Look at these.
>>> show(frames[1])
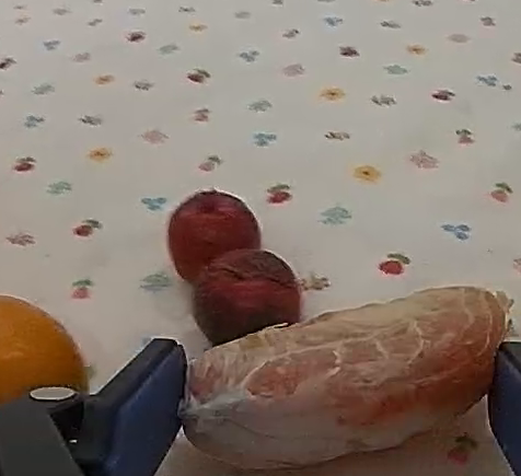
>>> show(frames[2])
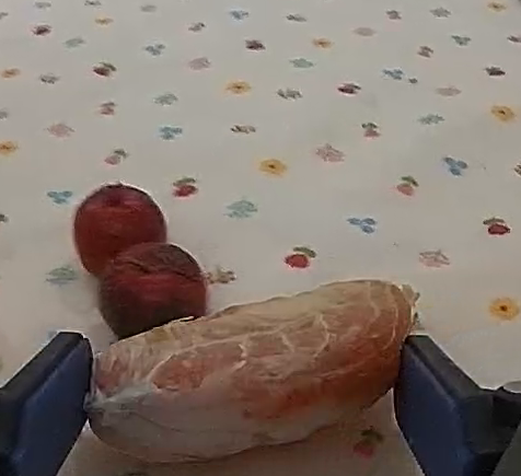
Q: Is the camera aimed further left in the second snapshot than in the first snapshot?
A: no
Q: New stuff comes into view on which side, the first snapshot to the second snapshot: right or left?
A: right
